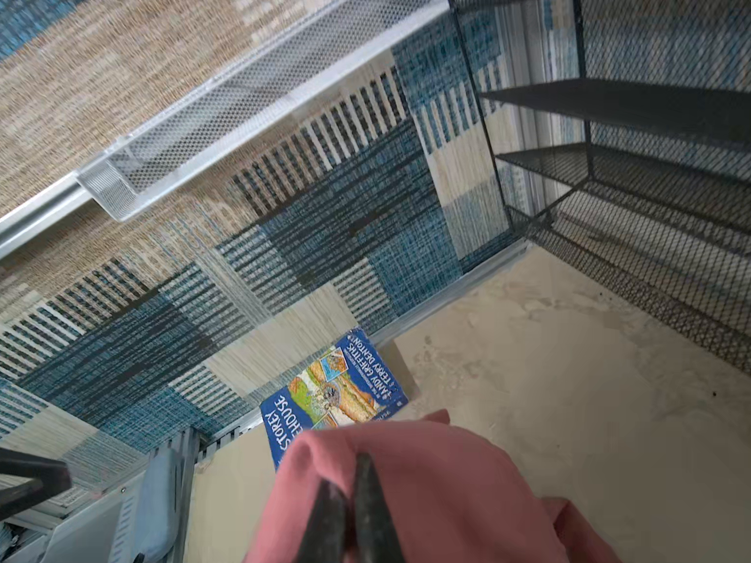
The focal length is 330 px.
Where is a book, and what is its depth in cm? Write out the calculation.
Pixel: (345, 391)
Edge pixels: (269, 441), (384, 363)
Apparent span = √((384 - 269)² + (441 - 363)²) = 139 px
Physical span ≈ 19.6 cm
Depth = focal length × physical span / apparent span = 330 × 19.6 / 139 = 46.5 cm
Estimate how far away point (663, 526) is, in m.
0.26
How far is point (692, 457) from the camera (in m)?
0.28
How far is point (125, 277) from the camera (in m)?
0.45
